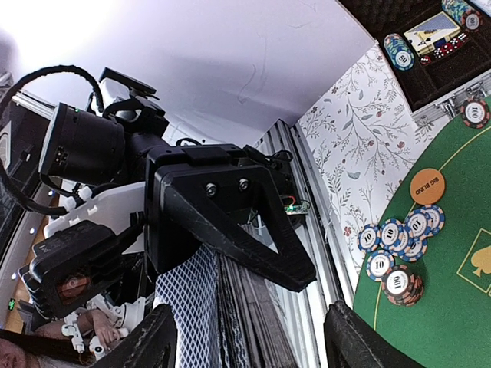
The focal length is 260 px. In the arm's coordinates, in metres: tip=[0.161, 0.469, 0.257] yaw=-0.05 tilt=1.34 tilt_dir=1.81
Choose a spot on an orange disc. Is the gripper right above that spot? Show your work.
Orange disc: at (426, 188)
Going straight down, the gripper lands at: (250, 316)
Error right in the image ≈ 0.061 m
Error up in the image ≈ 0.152 m
Image right, in the arm's axes = (cos(yaw), sin(yaw)) = (cos(-0.05), sin(-0.05)) = (0.999, -0.050)
Image up, in the arm's axes = (-sin(yaw), cos(yaw)) = (0.050, 0.999)
Move = error right * image right + error up * image up = 0.061 * (0.999, -0.050) + 0.152 * (0.050, 0.999) = (0.069, 0.149) m
Goal = tip + move = (0.161, 0.469) + (0.069, 0.149) = (0.230, 0.618) m
Length of the move = sqrt(0.069^2 + 0.149^2) = 0.164 m
Lined up (within 0.02 m)? 0.164 >= 0.02, so no
